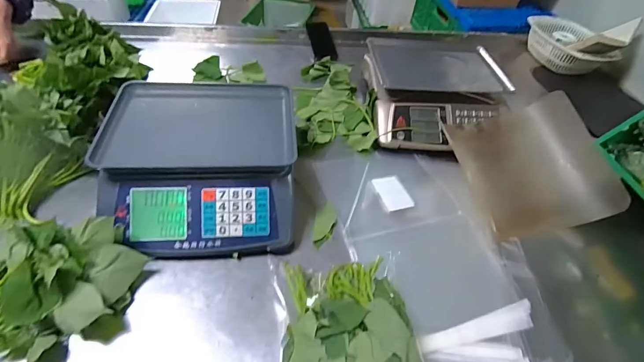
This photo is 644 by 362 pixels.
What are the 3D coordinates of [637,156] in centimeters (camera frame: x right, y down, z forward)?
(58.9, -4.7, 64.1)

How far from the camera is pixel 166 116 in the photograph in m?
0.649

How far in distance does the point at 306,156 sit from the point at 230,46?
526mm

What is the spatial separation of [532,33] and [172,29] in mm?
1118

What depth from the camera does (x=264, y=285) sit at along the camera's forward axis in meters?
0.555

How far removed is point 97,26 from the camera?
0.808 meters

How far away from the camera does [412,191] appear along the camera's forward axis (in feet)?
2.344

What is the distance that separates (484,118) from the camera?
2.592 feet

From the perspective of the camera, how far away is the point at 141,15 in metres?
2.189

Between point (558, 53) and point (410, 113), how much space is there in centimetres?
61.0

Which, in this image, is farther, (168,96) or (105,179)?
(168,96)

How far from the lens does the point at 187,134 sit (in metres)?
0.674

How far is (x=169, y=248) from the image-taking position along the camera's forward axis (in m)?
0.559

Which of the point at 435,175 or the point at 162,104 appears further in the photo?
the point at 435,175

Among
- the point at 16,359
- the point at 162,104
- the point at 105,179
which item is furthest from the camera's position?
the point at 162,104

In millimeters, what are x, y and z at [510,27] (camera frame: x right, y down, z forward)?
(671, -545, 1218)

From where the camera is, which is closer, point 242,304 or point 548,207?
point 242,304

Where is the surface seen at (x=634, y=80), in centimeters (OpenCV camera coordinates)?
(98.5, -31.8, 108.2)

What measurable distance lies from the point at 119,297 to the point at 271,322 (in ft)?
0.750

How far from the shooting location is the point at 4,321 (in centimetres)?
45.5

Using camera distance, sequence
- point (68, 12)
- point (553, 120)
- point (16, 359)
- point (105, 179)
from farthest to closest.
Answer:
1. point (68, 12)
2. point (553, 120)
3. point (105, 179)
4. point (16, 359)

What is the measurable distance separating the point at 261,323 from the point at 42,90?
0.623 m

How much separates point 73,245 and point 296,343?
356 mm
